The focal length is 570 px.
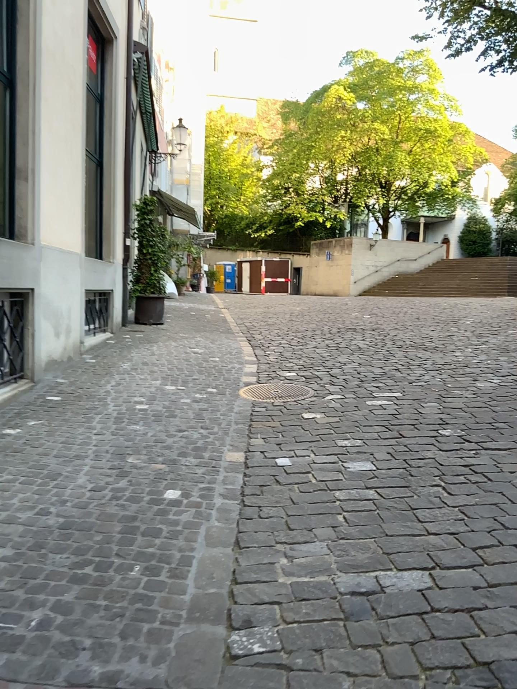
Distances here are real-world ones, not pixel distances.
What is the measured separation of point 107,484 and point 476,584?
1.91 metres

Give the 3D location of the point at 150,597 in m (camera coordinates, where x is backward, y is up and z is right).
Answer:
(-2.15, -0.98, -0.40)

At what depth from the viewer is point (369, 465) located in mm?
3568

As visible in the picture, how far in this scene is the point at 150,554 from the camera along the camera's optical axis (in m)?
2.45

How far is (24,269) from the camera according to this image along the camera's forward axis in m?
4.61

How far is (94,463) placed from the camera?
3.46 metres

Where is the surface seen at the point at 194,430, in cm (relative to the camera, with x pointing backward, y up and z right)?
(-412, -67, -46)

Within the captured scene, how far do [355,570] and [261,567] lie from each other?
1.28 ft

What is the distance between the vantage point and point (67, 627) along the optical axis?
1.98 metres

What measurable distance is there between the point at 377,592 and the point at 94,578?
1107 millimetres

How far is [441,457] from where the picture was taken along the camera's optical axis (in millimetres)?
3717

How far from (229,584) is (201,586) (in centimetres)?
11

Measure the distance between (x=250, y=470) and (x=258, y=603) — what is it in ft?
4.23

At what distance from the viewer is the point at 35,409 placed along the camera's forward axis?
4.48m

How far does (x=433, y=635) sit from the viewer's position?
6.57 feet

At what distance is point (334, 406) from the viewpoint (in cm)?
484

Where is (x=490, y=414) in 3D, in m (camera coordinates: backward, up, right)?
(-4.61, -0.62, 1.87)
